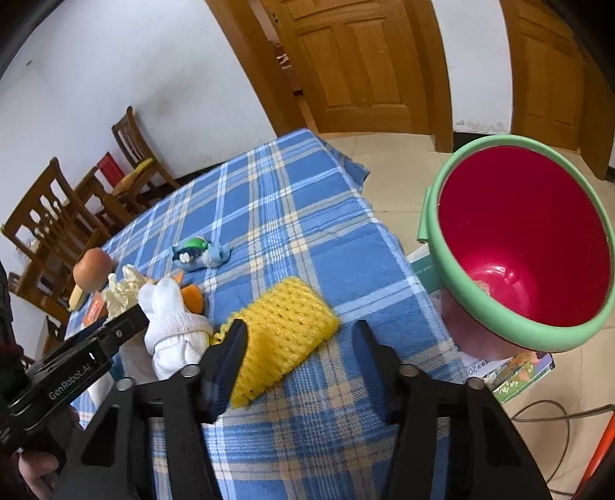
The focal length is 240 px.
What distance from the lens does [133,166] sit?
1.519 m

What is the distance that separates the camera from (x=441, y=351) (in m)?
0.108

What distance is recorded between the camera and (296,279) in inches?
6.16

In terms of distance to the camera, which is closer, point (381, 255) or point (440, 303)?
point (381, 255)

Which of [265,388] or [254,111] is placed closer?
[265,388]

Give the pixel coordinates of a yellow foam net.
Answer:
(285, 335)

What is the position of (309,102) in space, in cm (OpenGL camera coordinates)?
(5.3, 107.8, -133.9)

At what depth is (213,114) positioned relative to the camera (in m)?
1.195

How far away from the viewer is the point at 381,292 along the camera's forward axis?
5.59 inches

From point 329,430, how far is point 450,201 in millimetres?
263

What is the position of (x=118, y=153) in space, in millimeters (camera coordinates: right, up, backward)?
(-1635, 979, -1485)

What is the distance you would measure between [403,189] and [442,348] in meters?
1.006

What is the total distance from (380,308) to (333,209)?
0.101 meters

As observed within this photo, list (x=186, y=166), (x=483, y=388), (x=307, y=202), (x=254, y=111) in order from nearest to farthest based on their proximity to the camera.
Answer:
(x=483, y=388) → (x=307, y=202) → (x=254, y=111) → (x=186, y=166)

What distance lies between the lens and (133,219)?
1.177m

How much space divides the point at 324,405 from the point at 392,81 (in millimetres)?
1478

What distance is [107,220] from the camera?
1730 millimetres

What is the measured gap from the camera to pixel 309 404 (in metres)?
0.116
